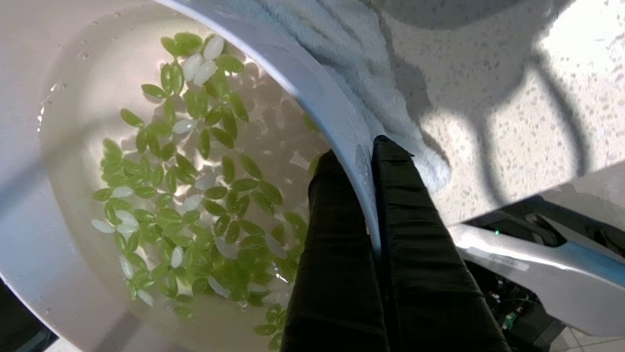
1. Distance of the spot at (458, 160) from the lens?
299 millimeters
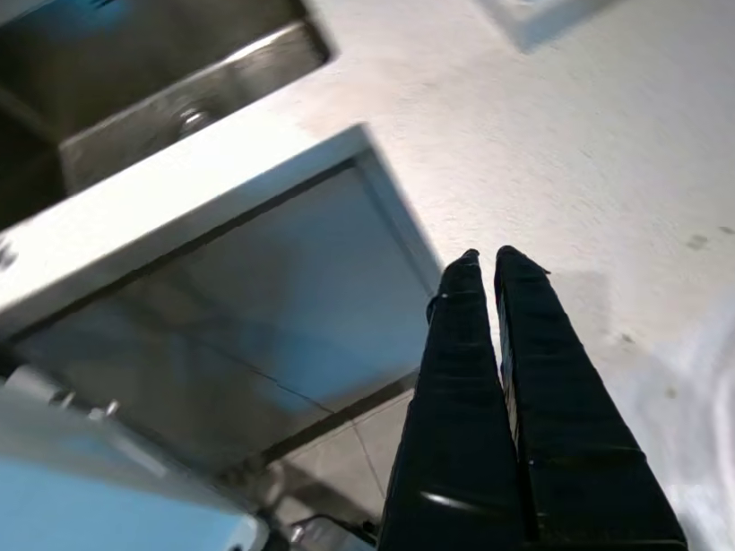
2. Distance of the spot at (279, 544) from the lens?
419 millimeters
